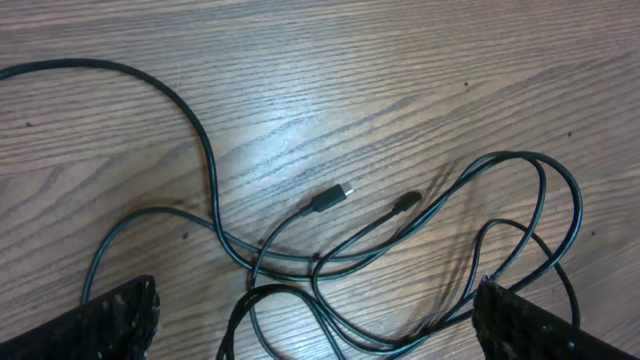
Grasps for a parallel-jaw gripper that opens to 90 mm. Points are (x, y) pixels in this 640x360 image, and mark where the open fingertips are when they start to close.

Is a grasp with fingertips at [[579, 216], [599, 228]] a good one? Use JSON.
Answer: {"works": false, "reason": "misses"}

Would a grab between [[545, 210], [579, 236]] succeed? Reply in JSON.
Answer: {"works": true}

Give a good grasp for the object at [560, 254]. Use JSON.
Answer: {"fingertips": [[543, 213], [581, 234]]}

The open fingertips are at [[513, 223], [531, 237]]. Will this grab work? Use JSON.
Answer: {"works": true}

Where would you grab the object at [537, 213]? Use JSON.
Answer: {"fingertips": [[509, 227], [533, 237]]}

